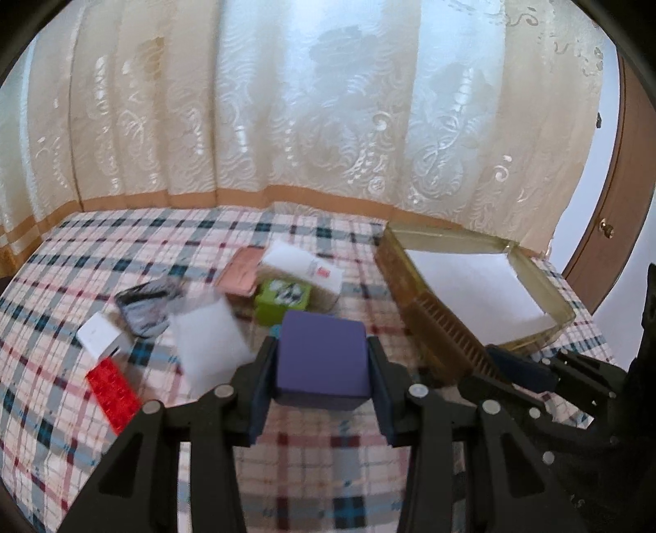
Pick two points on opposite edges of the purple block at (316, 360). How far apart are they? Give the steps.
Real size ≈ 3.8 cm
Endpoints: (275, 356), (369, 365)
Apparent size = sqrt((369 - 275)^2 + (365 - 356)^2) = 94 px
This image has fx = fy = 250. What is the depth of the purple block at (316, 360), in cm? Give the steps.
Depth = focal length * real size / apparent size = 250 * 3.8 / 94 = 10.1 cm
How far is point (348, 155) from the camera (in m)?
0.328
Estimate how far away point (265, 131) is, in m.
0.301
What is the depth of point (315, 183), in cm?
36.7
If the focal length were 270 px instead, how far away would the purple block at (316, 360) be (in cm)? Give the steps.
Depth = focal length * real size / apparent size = 270 * 3.8 / 94 = 10.9 cm
